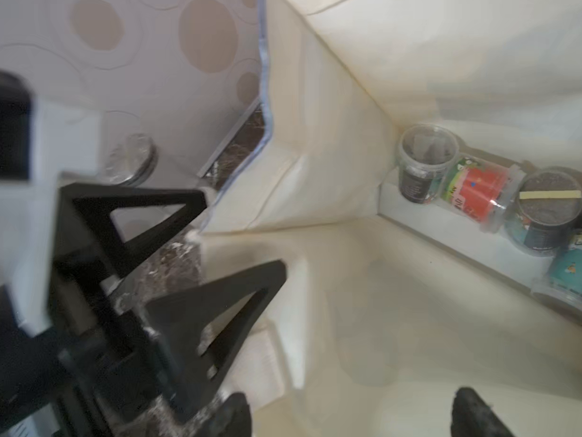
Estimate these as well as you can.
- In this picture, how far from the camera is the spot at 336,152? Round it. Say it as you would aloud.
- Twenty-four centimetres
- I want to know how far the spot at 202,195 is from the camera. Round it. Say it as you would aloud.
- Twenty-six centimetres
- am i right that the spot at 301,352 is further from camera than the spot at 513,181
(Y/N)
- N
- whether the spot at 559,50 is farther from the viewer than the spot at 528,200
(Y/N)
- N
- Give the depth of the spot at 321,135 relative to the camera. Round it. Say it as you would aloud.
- Twenty-two centimetres
